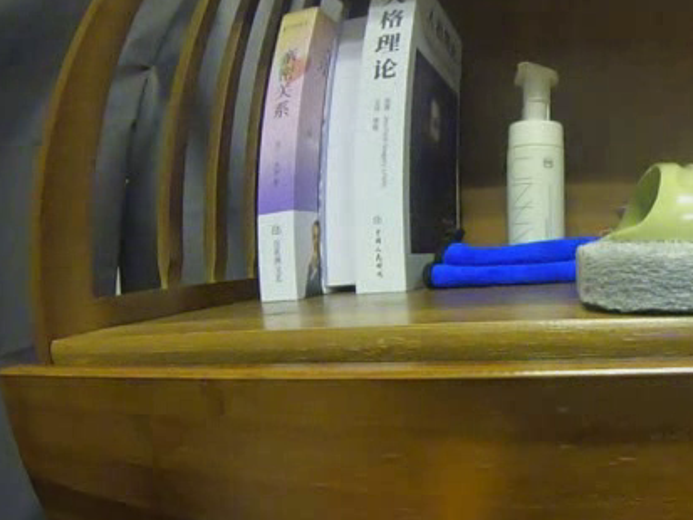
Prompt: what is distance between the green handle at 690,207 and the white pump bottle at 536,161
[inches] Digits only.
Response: 9.8

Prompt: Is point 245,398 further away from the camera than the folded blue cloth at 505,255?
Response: No.

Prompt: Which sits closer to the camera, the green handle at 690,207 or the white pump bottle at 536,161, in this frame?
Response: green handle

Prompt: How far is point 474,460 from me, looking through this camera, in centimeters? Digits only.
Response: 12.9

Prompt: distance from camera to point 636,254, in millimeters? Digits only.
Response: 147

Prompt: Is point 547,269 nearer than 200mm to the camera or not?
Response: No.

